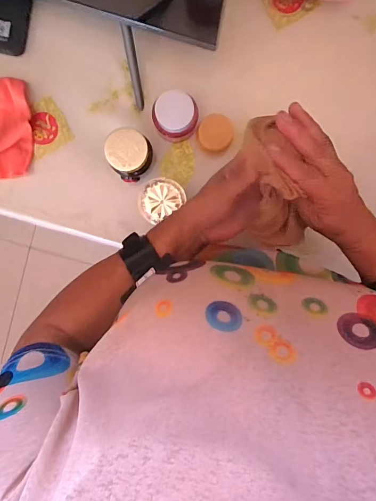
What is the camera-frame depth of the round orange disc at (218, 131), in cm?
51.3
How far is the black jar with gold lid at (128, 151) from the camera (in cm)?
49.9
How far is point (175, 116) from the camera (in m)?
0.482
